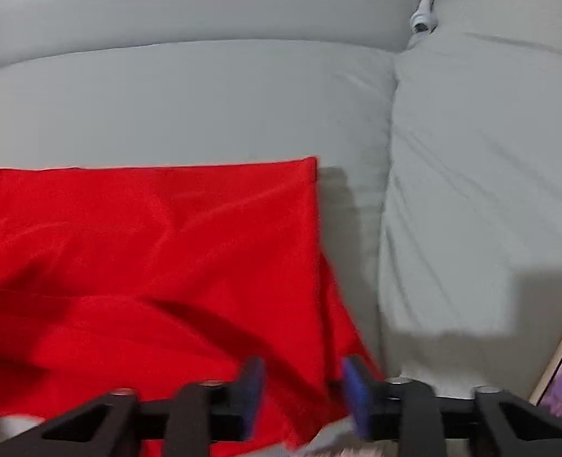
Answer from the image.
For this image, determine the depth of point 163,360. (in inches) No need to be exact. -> 9 in.
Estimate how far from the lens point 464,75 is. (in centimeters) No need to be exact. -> 39 cm.
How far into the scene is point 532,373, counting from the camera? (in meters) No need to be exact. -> 0.21 m.
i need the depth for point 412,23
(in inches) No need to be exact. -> 20 in.
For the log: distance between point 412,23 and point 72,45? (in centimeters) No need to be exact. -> 59 cm.
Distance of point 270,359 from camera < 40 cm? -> Yes.
